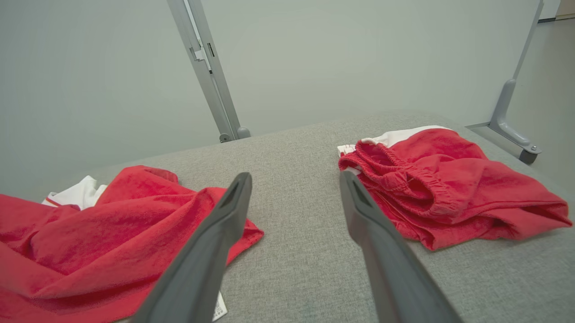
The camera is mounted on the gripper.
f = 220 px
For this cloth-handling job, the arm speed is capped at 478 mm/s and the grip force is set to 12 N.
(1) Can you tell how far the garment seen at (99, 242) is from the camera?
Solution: 20.2 cm
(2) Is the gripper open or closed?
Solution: The gripper is open, with a gap between its two fingers.
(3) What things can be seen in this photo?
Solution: Two crumpled red cloth items with white parts lie on a grey surface, with dark gripper fingers in front and metal stands behind.
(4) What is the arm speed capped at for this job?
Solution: The arm speed is capped at 478 mm/s.
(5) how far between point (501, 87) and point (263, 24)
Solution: 80.6 cm
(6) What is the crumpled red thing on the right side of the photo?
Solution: A piece of red fabric, perhaps a garment
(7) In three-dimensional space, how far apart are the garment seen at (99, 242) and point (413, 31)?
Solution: 74.5 cm
